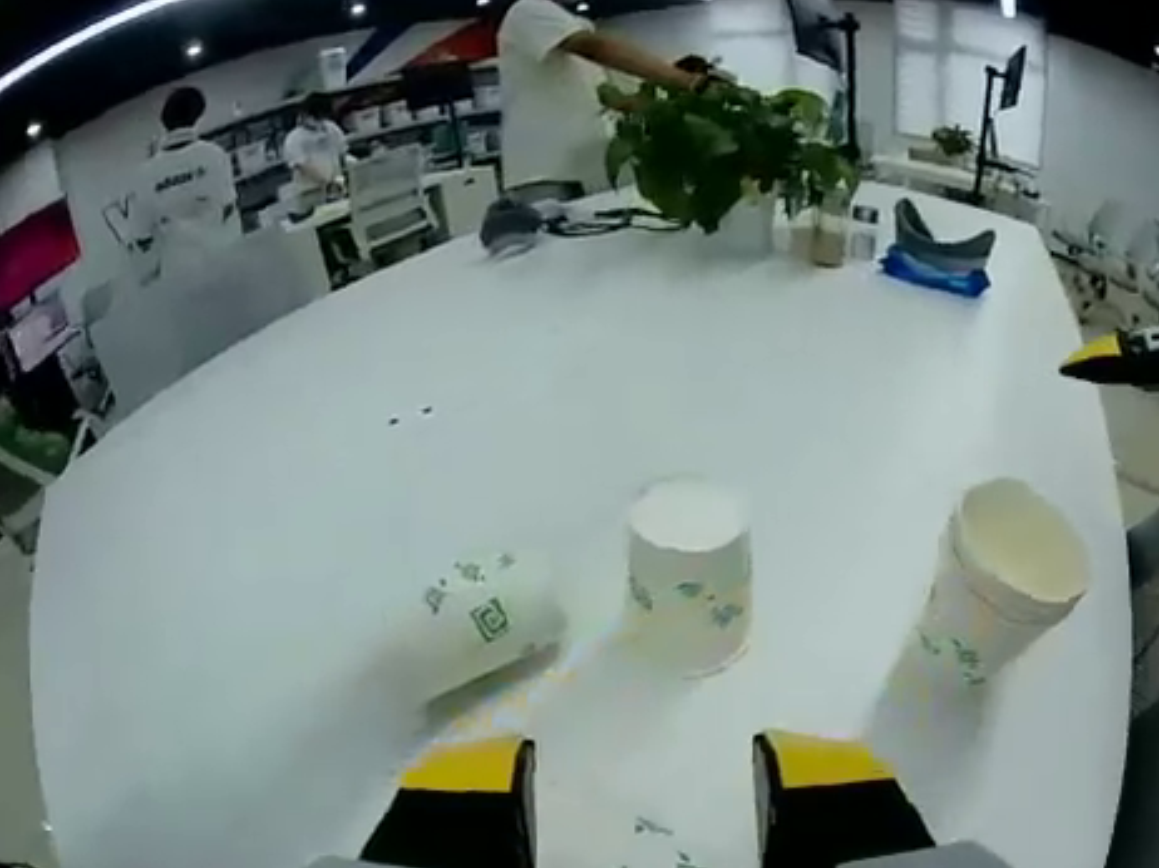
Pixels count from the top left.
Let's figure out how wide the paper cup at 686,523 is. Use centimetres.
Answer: 5.2 cm.
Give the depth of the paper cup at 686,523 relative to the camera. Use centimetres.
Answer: 22.4 cm.
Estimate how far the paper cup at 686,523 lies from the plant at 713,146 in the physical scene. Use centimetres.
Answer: 60.3 cm.
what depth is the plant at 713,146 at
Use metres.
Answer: 0.594 m.
